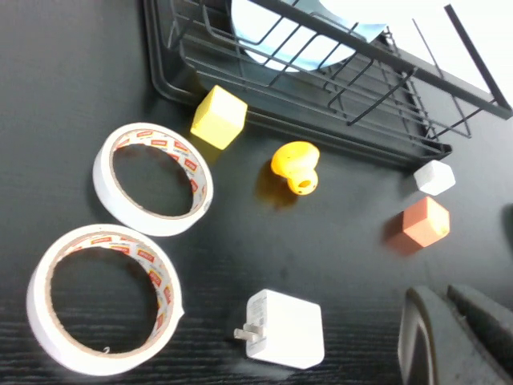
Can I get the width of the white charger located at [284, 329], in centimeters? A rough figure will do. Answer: For the white charger located at [284, 329], the width is 6 cm.
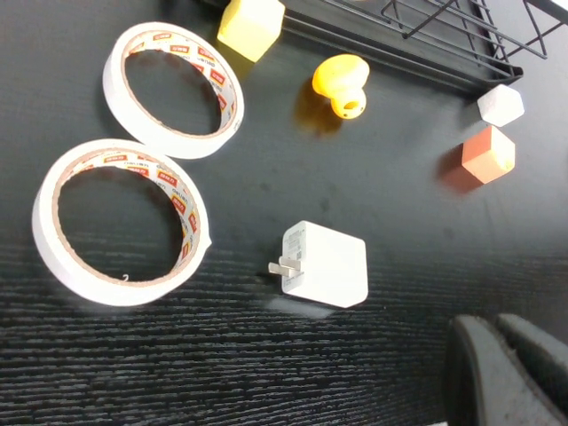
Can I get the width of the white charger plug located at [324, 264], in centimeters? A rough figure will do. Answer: For the white charger plug located at [324, 264], the width is 6 cm.
